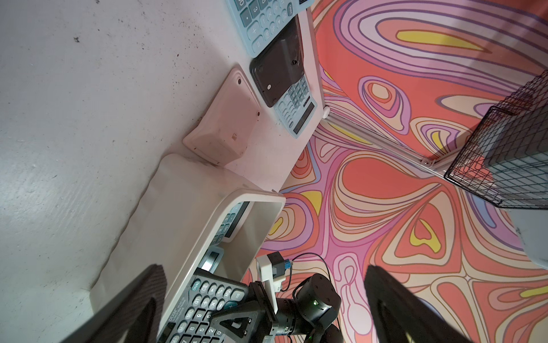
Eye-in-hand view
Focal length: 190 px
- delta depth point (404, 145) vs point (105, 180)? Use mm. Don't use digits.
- Five hundred four millimetres.
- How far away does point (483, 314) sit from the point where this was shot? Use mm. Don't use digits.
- Five hundred ninety-four millimetres.
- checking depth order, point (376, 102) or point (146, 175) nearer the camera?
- Point (146, 175).
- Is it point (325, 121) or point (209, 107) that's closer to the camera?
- Point (209, 107).
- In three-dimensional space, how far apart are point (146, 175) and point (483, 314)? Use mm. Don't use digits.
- Nine hundred eighty-three millimetres.
